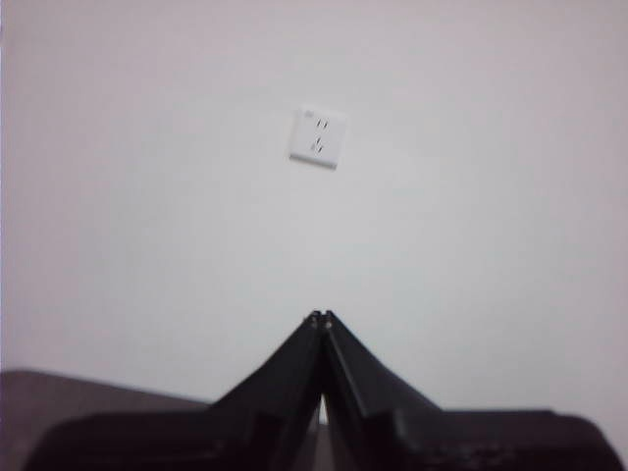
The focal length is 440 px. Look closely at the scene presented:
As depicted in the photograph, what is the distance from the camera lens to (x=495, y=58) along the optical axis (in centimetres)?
81.8

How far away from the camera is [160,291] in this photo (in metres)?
0.79

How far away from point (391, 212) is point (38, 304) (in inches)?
24.97

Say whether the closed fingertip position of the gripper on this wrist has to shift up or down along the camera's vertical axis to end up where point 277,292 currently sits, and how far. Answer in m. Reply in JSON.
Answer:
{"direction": "down", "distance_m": 0.073}

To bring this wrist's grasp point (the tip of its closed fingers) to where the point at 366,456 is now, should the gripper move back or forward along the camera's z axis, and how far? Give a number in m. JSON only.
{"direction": "back", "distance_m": 0.051}

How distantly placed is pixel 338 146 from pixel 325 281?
0.24 meters

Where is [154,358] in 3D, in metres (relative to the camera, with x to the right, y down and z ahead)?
(-0.296, 0.218, 0.794)

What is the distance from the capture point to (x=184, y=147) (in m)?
0.78

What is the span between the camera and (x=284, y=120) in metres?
0.79

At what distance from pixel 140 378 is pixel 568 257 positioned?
819mm

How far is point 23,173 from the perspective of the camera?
2.464ft

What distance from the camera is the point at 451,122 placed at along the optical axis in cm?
81.5

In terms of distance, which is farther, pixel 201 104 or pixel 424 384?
pixel 424 384

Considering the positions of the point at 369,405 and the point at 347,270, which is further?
the point at 347,270

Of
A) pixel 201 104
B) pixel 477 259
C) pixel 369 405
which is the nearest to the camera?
pixel 369 405

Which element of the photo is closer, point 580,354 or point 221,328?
point 221,328

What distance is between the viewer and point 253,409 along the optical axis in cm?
7.8

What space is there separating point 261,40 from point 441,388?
71.3 cm

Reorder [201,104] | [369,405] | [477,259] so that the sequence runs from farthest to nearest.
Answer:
[477,259] > [201,104] > [369,405]

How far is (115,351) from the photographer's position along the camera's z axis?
0.79 m

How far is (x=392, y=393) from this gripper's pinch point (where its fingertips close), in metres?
0.04

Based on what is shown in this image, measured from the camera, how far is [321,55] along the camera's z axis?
79.2cm

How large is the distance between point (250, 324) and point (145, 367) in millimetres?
198

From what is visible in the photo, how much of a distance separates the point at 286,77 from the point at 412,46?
9.25 inches

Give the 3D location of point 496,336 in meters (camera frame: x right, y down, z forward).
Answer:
(0.330, 0.189, 0.846)

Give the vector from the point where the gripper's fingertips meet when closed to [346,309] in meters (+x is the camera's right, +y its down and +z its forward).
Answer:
(0.046, 0.106, 0.695)

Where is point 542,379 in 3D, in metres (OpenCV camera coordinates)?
(0.423, 0.274, 0.858)
